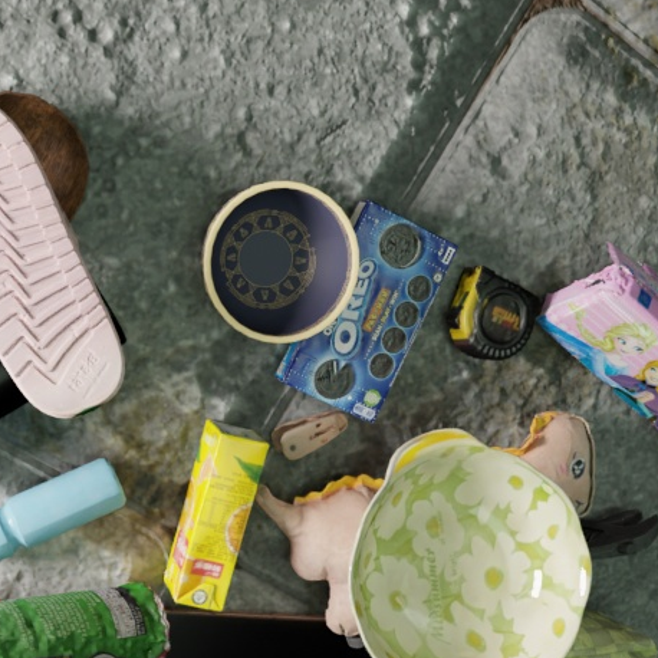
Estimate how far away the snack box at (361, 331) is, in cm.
99.9
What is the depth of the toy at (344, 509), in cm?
103.4
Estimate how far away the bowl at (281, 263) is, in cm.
95.5
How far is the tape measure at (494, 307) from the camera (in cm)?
102.1
